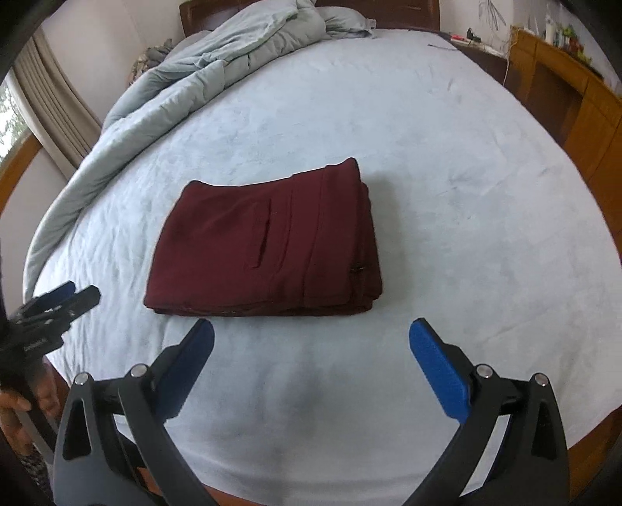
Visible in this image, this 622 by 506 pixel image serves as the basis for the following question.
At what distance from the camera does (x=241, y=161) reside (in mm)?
450

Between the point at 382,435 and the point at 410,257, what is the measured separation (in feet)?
0.689

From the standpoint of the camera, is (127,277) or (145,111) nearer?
(127,277)

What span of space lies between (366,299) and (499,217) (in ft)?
0.826

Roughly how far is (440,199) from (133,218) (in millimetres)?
621

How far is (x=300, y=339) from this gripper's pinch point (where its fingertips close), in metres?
0.136

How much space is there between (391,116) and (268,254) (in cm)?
41.8

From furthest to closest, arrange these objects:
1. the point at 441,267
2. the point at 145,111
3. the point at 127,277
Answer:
1. the point at 145,111
2. the point at 127,277
3. the point at 441,267

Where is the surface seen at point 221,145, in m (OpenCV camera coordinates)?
(-0.215, -0.269, 0.505)

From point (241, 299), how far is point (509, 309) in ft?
1.047

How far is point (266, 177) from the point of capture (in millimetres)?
406

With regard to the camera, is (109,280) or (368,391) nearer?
(368,391)

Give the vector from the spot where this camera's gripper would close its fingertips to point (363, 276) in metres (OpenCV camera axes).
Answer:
(0.051, -0.017, 0.102)

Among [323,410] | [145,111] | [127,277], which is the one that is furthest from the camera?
[145,111]

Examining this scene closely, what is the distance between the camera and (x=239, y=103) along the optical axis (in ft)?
2.025

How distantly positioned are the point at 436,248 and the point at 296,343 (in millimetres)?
208

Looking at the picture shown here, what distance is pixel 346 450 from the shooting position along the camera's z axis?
0.189 meters

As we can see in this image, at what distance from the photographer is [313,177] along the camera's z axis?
0.289m

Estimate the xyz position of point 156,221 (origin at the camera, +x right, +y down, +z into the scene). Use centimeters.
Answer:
(-31.8, -7.4, 41.4)

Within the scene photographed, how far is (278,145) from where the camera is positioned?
45.2 centimetres

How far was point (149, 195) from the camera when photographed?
0.469 meters

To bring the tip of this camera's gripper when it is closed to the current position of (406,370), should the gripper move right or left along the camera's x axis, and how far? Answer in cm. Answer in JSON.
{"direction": "right", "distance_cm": 10.1}

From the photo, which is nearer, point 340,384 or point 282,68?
point 340,384

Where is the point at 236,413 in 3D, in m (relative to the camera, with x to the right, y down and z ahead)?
(-0.086, 0.181, 0.223)

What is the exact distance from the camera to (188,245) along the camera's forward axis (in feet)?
0.946

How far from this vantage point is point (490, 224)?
271mm

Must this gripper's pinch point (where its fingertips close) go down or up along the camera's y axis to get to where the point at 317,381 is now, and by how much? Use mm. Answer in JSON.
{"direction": "down", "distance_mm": 95}
